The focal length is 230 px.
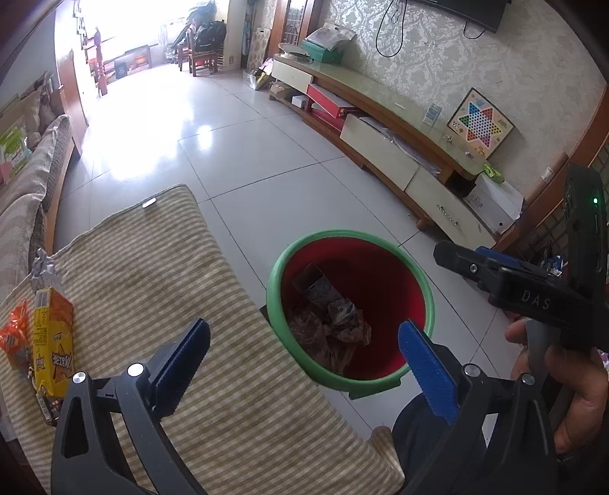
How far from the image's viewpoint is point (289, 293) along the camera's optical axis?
39.0 centimetres

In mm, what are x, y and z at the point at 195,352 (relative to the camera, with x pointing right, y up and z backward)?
(-49, -42, -90)

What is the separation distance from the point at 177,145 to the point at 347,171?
0.974 metres

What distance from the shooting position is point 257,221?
2.910 feet

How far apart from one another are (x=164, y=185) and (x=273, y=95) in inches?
44.93

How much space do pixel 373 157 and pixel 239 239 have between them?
766 millimetres

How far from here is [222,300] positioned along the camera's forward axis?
24.9 cm

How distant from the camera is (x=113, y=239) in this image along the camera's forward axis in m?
0.261

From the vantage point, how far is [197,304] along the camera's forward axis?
242mm

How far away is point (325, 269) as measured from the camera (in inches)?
16.92

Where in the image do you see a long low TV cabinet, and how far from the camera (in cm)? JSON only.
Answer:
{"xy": [381, 152], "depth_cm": 101.9}

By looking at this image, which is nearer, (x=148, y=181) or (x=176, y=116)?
(x=148, y=181)

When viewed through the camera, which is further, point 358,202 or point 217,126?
point 217,126

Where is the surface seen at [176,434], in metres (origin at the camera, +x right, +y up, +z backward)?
(-0.133, -0.183, -0.161)

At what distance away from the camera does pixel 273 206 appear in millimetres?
942

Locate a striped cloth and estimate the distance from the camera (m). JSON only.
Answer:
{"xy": [152, 274], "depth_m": 0.247}

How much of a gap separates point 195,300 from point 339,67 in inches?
66.01

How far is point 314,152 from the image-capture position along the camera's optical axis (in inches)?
47.80

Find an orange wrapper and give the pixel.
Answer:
(15, 339)

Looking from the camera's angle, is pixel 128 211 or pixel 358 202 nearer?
pixel 128 211

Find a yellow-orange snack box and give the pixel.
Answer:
(53,339)
